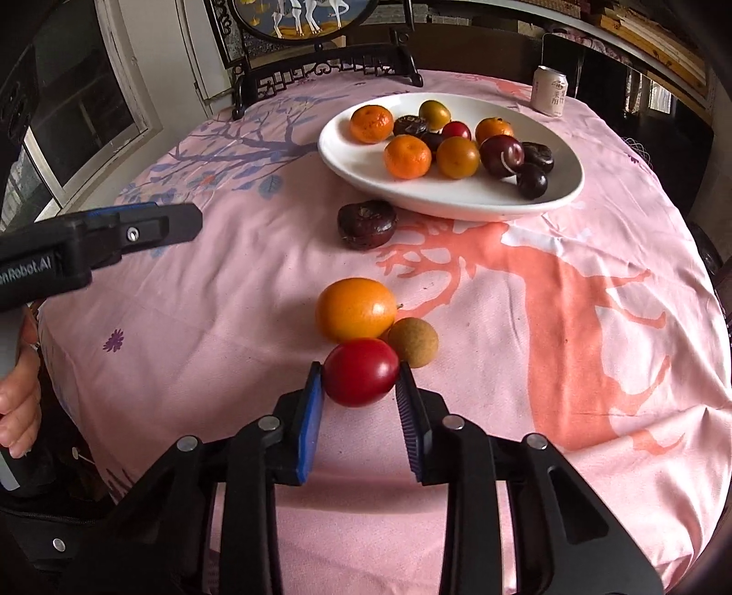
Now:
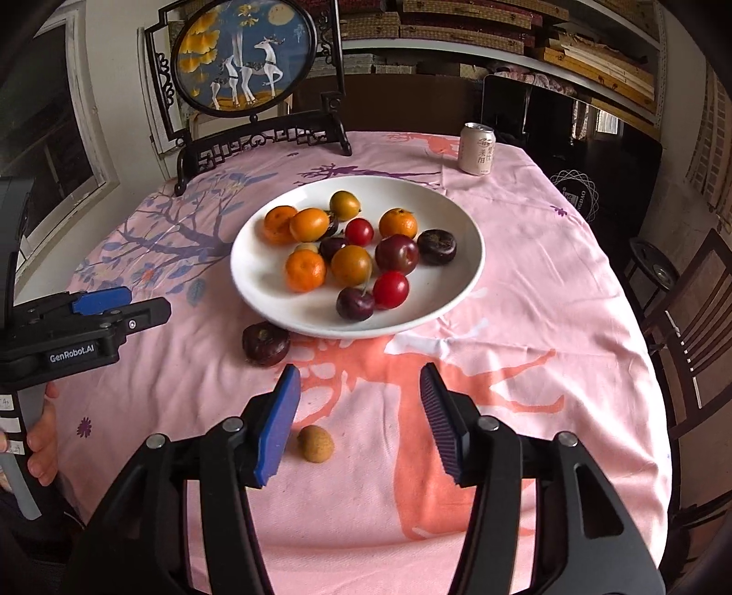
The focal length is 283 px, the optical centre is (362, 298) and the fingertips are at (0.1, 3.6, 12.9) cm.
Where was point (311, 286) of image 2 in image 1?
[417, 172]
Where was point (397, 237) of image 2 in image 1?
[503, 137]
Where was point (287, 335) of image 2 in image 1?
[394, 214]
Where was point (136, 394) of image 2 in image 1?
[186, 294]
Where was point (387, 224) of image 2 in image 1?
[486, 130]
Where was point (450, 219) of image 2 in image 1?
[543, 136]
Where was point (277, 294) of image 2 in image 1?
[375, 179]
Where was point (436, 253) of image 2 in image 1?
[538, 161]
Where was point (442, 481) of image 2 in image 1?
[575, 386]
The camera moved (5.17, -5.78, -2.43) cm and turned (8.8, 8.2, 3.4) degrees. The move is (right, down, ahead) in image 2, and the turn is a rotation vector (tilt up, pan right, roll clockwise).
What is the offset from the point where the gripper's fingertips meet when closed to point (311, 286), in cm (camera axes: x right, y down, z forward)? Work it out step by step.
Match in image 1: (417, 172)
Lens distortion: too large to triangulate
Estimated depth ≈ 24.3 cm
Right of the camera = (x - centre x) · depth / focal length = (311 - 362) · 24.3 / 283 = -4.4 cm
Down from the camera = (y - centre y) · depth / focal length = (286 - 298) · 24.3 / 283 = -1.0 cm
Offset = (right, down, depth) - fingertips = (-4.4, -1.0, 24.3) - (0.1, 3.6, 12.9) = (-4.5, -4.6, 11.4) cm
Is that point where the fingertips would close? no
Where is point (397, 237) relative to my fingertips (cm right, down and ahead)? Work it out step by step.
Match in image 1: (503, 137)
Lens distortion: too large to triangulate
Estimated depth ≈ 24.8 cm
Right of the camera ≈ 3.2 cm
Down from the camera ≈ -5.5 cm
Offset = (right, down, depth) - fingertips = (3.2, -5.5, 24.8) - (0.1, 3.6, 12.9) = (3.1, -9.1, 11.9) cm
Is that point where the fingertips would close? no
